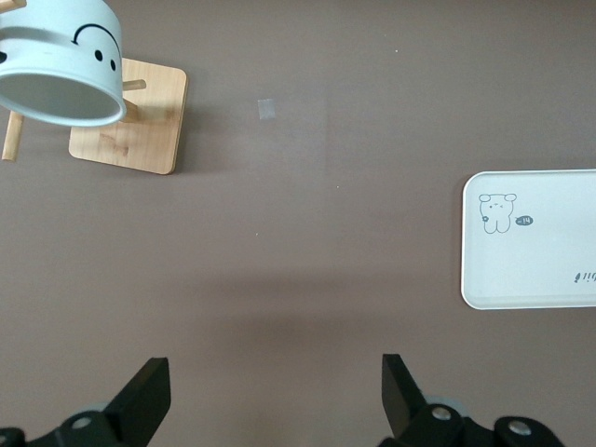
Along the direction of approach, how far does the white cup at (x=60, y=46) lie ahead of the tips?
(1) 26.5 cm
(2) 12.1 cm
(2) 12.1 cm
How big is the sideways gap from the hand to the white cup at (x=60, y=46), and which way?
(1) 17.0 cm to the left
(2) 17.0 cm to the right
(1) 17.0 cm to the left
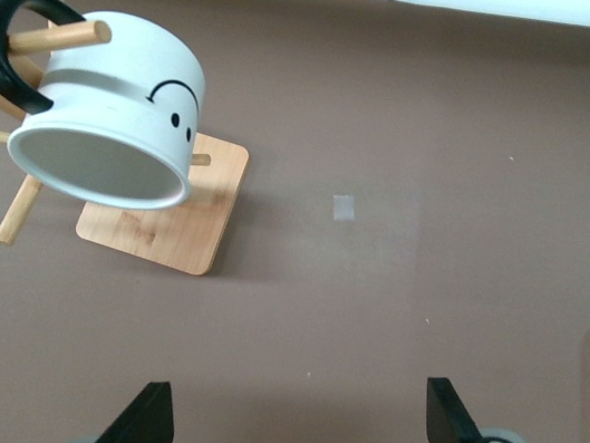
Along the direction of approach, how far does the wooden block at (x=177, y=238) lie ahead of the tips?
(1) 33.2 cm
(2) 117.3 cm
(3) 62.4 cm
(1) 33.2 cm
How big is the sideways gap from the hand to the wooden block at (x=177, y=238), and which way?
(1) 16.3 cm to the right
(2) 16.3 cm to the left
(2) 16.3 cm to the left
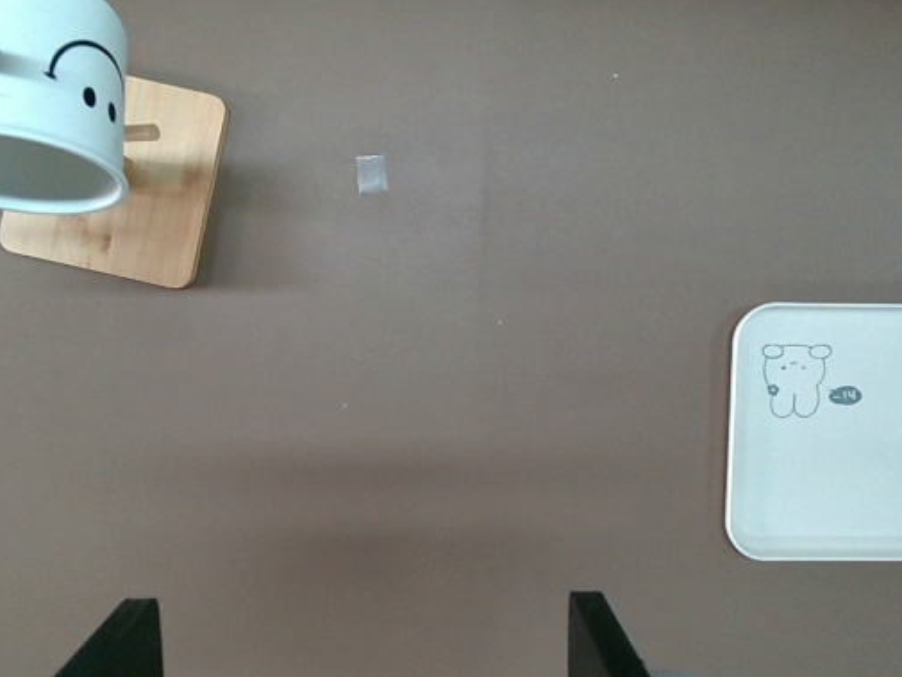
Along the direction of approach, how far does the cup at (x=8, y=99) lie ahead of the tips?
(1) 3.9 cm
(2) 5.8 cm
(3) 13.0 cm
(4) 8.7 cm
(3) 13.0 cm
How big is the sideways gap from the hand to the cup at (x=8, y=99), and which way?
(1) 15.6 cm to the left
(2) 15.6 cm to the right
(1) 15.6 cm to the left
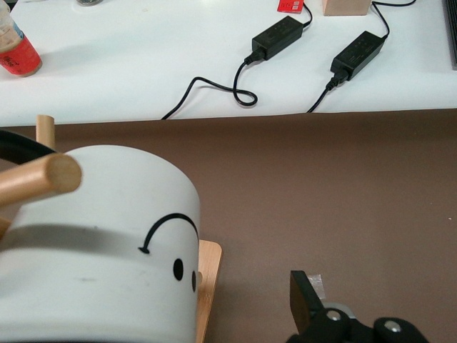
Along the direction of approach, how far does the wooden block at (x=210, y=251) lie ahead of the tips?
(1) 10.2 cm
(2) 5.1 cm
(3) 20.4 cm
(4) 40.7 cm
(3) 20.4 cm
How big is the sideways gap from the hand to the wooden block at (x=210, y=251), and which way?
1.8 cm to the left.
